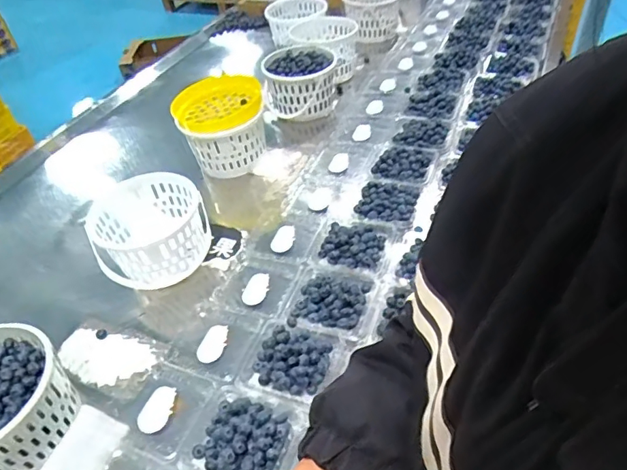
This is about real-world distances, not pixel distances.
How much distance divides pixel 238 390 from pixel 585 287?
0.531 m

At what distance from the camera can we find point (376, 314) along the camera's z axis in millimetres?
689

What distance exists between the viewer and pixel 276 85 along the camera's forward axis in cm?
110.3

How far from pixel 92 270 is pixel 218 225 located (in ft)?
0.778

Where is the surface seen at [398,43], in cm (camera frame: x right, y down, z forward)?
(26.0, -58.6, 145.7)

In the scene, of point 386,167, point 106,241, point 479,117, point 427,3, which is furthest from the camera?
point 427,3

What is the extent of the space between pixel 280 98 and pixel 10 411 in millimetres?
804

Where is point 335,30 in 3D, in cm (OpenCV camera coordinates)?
(6.2, -58.2, 135.3)

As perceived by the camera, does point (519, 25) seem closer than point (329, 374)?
No

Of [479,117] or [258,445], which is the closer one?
[258,445]

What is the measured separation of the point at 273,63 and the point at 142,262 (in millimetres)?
607

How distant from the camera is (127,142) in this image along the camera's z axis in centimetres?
111.8

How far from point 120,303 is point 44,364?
18.2cm

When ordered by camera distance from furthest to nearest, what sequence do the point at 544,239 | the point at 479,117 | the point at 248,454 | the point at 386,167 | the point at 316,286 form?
the point at 479,117 → the point at 386,167 → the point at 316,286 → the point at 248,454 → the point at 544,239

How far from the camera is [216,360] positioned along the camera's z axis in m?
0.687

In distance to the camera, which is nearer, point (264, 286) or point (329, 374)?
point (329, 374)

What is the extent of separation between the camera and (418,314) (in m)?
0.319

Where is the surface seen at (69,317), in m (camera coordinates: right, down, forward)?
(-0.396, 0.135, 0.785)

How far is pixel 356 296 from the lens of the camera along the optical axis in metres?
0.707

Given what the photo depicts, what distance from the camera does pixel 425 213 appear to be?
0.856 metres

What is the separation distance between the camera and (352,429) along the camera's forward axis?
37.0 centimetres

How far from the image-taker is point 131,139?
112.9 cm

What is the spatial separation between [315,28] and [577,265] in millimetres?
1287
